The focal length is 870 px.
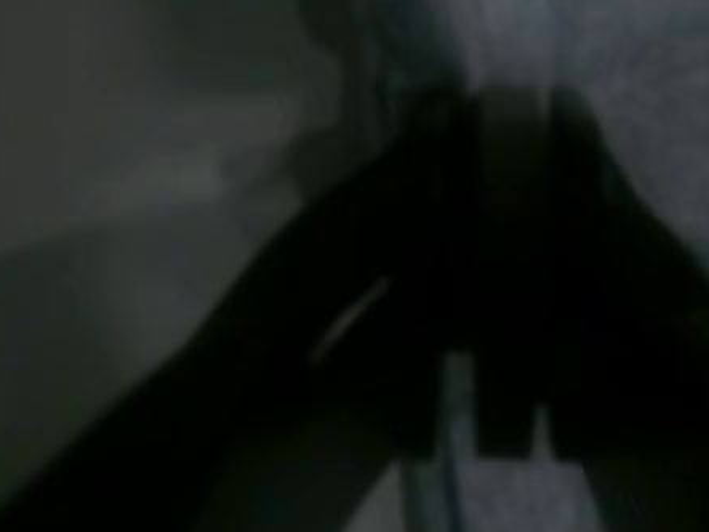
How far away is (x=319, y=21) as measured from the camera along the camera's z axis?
0.455 ft

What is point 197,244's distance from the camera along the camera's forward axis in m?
0.145

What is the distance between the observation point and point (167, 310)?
0.146m

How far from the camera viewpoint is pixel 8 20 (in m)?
0.134

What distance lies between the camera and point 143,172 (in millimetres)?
141

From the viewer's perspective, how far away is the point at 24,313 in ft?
0.471

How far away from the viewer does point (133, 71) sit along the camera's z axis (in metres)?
0.138
